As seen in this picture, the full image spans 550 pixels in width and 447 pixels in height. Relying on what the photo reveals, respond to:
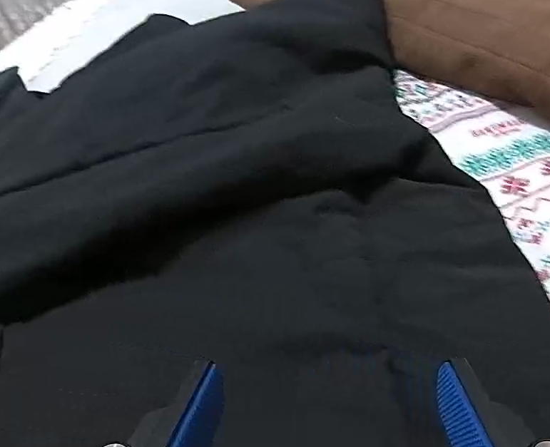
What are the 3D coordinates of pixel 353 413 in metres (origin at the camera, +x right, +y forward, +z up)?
(0.028, 0.149, -0.069)

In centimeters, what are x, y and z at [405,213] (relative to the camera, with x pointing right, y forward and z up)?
(6.1, 20.3, 0.5)

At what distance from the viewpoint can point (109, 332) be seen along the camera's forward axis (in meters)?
0.224

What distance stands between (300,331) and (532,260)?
0.118 metres

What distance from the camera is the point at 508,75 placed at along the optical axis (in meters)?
0.253

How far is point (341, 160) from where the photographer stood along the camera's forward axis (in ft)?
0.711

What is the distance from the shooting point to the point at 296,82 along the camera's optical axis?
0.273 m

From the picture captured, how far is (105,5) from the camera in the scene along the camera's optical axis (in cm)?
96.9

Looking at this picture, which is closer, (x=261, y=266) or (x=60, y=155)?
(x=261, y=266)

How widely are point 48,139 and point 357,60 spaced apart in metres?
0.226

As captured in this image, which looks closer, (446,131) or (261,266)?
(261,266)

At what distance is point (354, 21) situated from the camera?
0.296 meters

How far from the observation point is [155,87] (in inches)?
11.26

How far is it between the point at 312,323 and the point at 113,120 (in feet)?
0.646

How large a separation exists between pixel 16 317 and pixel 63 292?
0.155 ft

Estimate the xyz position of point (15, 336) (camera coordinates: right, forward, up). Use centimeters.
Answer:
(-17.7, 25.4, -7.2)

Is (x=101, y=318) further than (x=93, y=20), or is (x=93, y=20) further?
(x=93, y=20)

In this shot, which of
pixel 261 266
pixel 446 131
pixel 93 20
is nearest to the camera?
pixel 261 266

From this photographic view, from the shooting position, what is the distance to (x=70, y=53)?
72.6cm

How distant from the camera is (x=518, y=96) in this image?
0.252 meters

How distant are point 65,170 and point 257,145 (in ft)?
0.440

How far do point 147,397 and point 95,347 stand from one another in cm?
5.1

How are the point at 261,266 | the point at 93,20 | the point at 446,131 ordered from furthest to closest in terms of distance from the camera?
the point at 93,20, the point at 446,131, the point at 261,266
